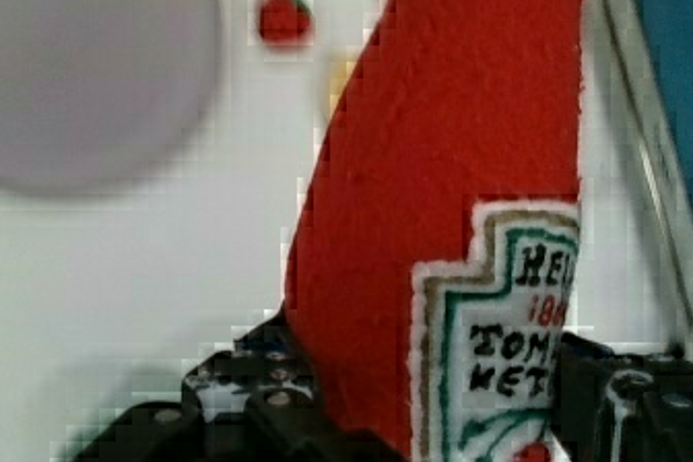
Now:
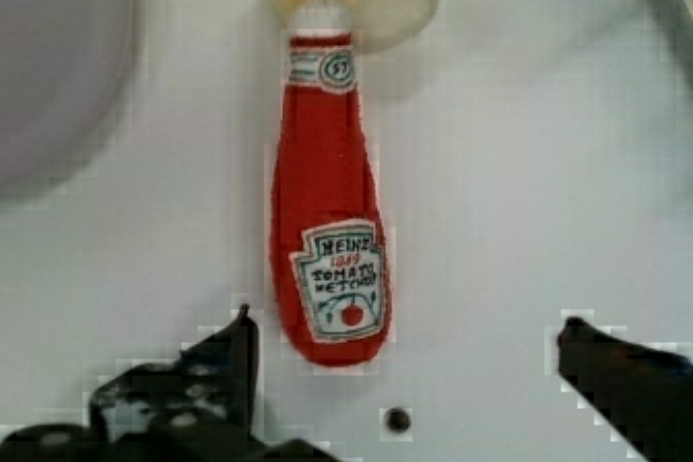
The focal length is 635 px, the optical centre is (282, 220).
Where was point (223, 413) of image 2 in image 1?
on the gripper
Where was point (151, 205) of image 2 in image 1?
[177, 86]
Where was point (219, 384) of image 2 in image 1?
on the gripper
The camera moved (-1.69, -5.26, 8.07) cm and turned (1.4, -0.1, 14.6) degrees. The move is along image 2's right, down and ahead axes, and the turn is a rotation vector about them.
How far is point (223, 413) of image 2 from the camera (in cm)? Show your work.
Same point in image 1: it moves with the camera, so can't triangulate
Estimated depth ≈ 10.8 cm
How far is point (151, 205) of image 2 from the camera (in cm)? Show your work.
Same point in image 1: (177, 86)
Lens distortion: small
Corrected for the turn = (177, 86) rotated by (-1.4, 0.1, -14.6) degrees = (150, 132)
Parallax in y = 132 − 205 = -73 px
Pixels from centre = 132 − 220 = -88 px
Depth = (focal length × move down − pixels from centre × move ahead) / parallax = (635 × (-5.26) − (-88) × 8.07) / (-73) = (-3340.1 − (-710.16)) / (-73) = -2629.94 / (-73) = 36.0 cm
